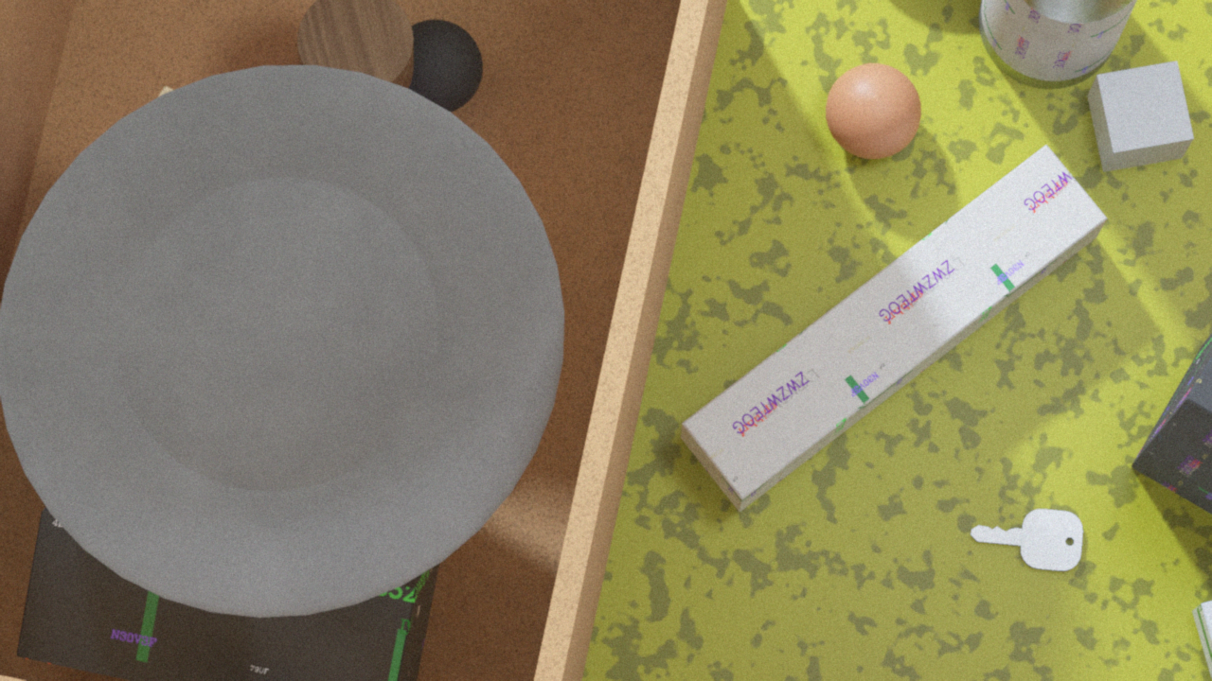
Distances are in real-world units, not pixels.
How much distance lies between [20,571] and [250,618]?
15.5cm

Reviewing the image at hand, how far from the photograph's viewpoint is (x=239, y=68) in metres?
1.697

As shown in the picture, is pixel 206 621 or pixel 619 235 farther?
pixel 619 235

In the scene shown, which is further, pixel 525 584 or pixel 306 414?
pixel 525 584

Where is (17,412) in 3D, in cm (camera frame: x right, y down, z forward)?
(-22.7, 2.8, 144.6)

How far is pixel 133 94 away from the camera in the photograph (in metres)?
1.695

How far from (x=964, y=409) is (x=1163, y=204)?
13.0 centimetres

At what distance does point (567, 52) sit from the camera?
1698mm

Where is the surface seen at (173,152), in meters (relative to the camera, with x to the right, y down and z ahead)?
(-0.166, -0.072, 1.440)

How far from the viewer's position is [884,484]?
166.2cm

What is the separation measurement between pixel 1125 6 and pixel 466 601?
386 mm

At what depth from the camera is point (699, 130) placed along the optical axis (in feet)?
5.541

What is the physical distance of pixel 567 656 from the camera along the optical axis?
143.5 cm

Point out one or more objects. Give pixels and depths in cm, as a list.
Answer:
- box [892,328]: 163.6 cm
- ball [445,63]: 165.4 cm

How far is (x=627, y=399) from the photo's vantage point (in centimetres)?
149.8

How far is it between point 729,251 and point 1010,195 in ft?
0.426

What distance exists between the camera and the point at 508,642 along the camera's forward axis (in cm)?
164.6
